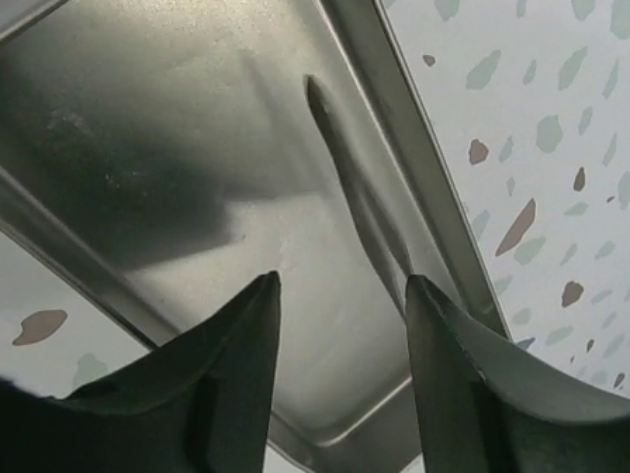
the point at [242, 64] camera range = 13.8 centimeters.
which nearer the point at [301, 434] or the point at [449, 356] = The point at [449, 356].
the point at [113, 247] z distance from camera = 14.6 centimeters.
camera range to the point at [139, 255] = 15.1 centimeters.
estimated 3D distance, the point at [366, 10] to the point at [113, 247] = 8.8 centimeters.
the point at [186, 193] depth from viewpoint = 14.8 centimeters.
the point at [366, 10] range from camera = 13.5 centimeters.
